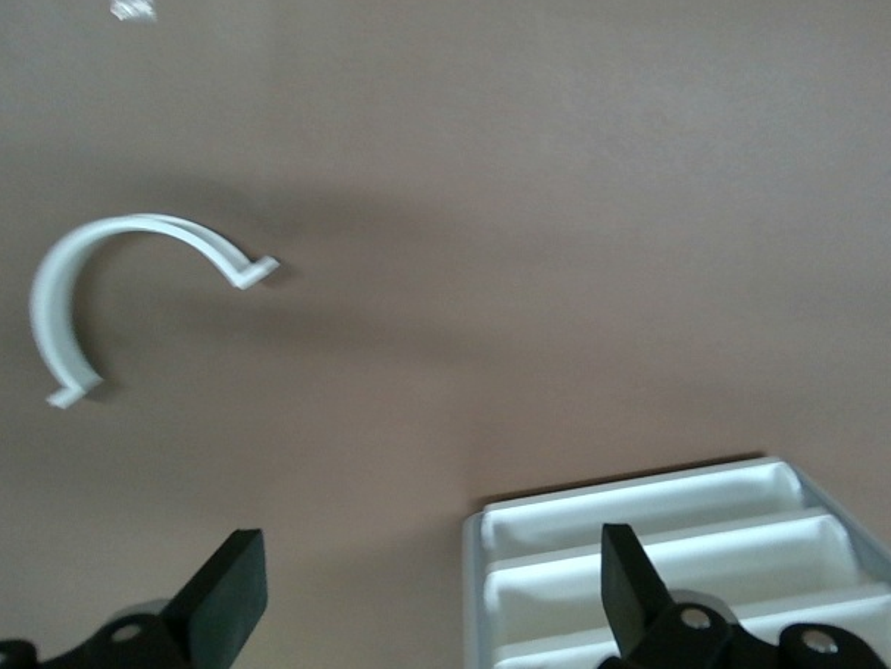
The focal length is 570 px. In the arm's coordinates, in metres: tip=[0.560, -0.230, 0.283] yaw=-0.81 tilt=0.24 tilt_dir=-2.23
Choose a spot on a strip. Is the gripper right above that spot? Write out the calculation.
Strip: pixel (63, 280)
Going straight down, the gripper lands at: (444, 287)
Offset right in the picture ≈ -0.274 m
Offset up in the picture ≈ 0.015 m
Picture right, in the arm's axes = (cos(yaw), sin(yaw)) = (cos(-0.81), sin(-0.81)) = (0.689, -0.724)
Picture up, in the arm's axes = (-sin(yaw), cos(yaw)) = (0.724, 0.689)
Move = offset right · picture right + offset up · picture up = -0.274 · (0.689, -0.724) + 0.015 · (0.724, 0.689) = (-0.178, 0.209) m
New position = tip + move = (0.560, -0.230) + (-0.178, 0.209) = (0.382, -0.021) m
Distance to move = √((-0.178)² + 0.209²) = 0.275 m
Lined up (within 0.02 m)? 0.275 ≥ 0.02, so no
